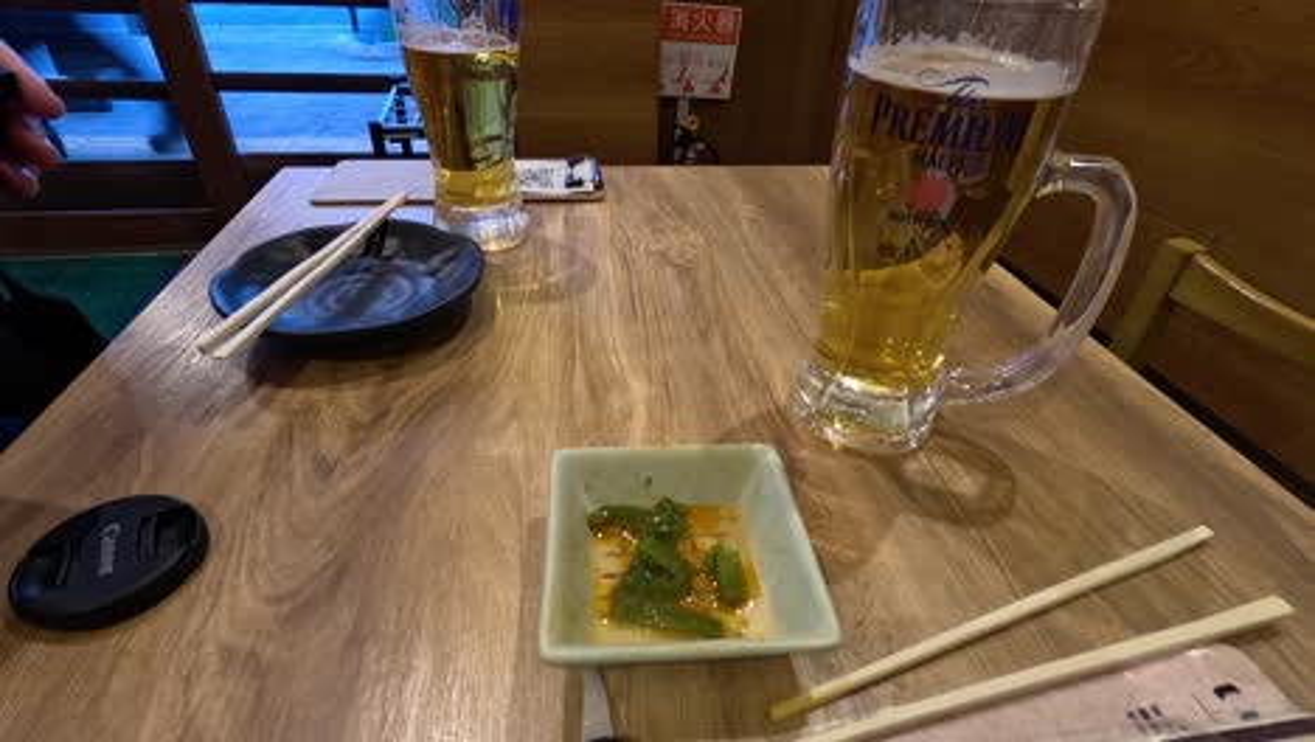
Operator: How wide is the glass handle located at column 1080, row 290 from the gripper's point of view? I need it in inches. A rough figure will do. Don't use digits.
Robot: Two inches
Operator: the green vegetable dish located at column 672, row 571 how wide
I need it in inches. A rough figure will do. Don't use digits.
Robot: Two inches
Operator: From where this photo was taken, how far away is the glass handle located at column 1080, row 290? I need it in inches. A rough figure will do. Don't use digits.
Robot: Twelve inches
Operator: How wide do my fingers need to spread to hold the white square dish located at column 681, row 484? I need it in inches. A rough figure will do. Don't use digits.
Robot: Three inches
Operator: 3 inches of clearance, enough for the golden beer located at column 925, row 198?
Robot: Yes
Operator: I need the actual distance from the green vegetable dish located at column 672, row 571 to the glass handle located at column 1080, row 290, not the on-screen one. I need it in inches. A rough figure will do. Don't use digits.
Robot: Seven inches
